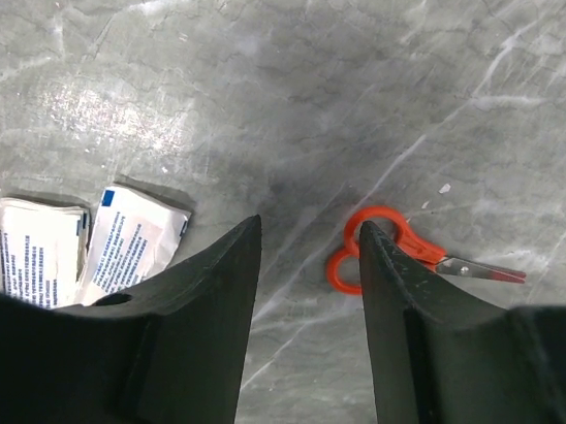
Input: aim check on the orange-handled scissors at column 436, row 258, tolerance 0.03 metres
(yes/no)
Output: no
